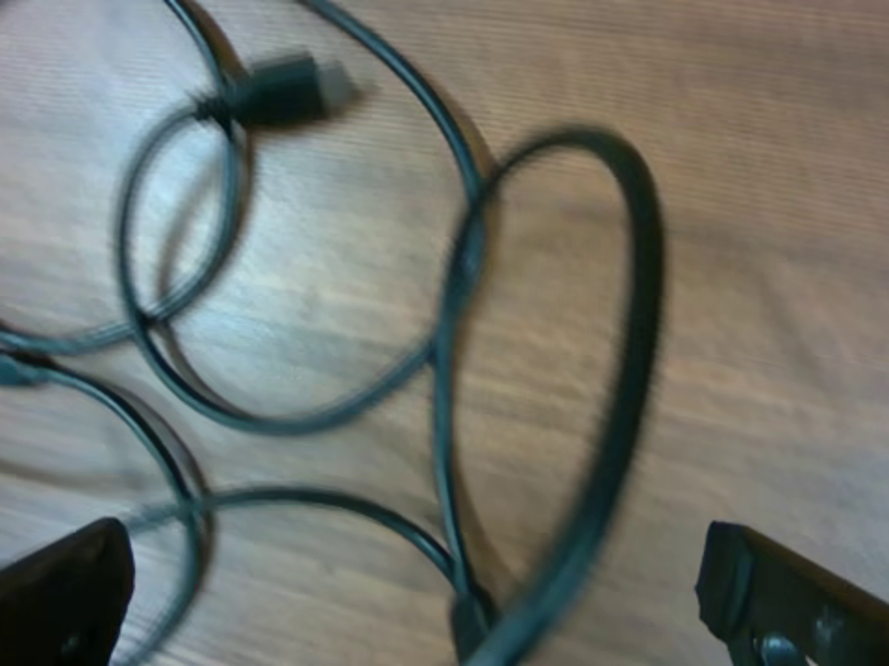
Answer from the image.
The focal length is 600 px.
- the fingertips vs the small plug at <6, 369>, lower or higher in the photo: lower
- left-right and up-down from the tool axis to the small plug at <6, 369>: 15.6 cm to the left and 3.3 cm down
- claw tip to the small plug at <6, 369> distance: 20.0 cm
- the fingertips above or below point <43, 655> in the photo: above
